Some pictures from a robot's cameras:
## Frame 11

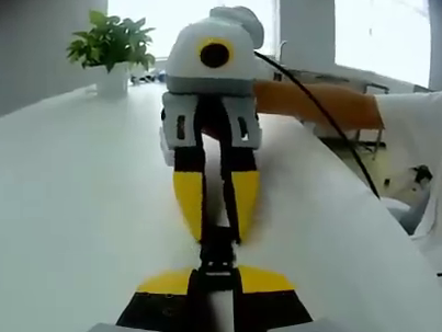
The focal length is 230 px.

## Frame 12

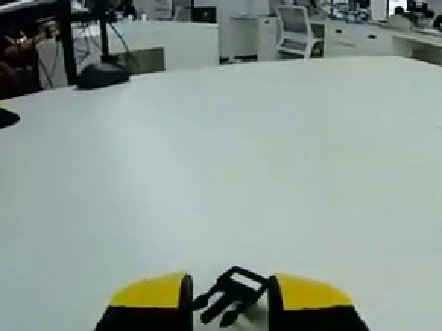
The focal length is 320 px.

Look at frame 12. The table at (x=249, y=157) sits 0.26 meters from the camera.
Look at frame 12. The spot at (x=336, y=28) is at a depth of 2.71 meters.
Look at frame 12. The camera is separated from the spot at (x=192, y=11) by 4.68 meters.
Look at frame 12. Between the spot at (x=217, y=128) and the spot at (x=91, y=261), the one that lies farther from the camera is the spot at (x=217, y=128).
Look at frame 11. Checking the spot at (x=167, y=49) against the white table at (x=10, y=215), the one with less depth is the white table at (x=10, y=215).
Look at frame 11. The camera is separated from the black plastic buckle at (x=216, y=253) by 0.14 meters.
